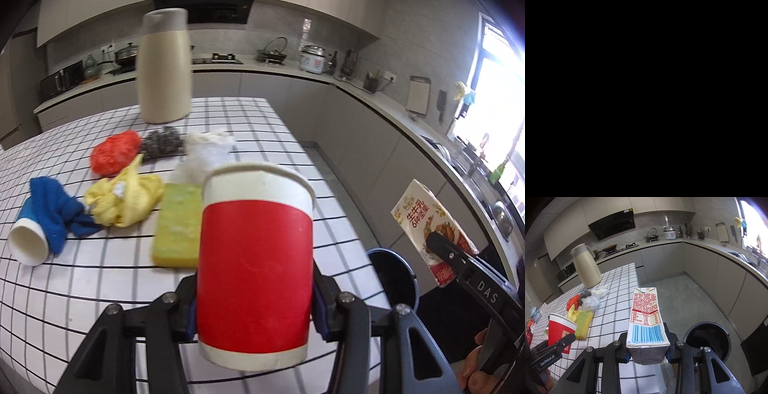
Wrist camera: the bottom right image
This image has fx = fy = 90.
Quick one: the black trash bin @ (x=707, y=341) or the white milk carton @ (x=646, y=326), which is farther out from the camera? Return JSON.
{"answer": "black trash bin"}
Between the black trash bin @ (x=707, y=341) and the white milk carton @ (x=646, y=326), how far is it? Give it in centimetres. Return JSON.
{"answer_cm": 53.5}
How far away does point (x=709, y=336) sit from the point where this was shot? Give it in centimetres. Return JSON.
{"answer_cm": 40.3}
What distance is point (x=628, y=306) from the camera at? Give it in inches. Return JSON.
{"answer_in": 11.2}
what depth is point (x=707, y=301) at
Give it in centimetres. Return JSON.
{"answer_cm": 127.2}
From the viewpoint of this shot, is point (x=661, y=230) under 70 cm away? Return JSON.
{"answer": false}
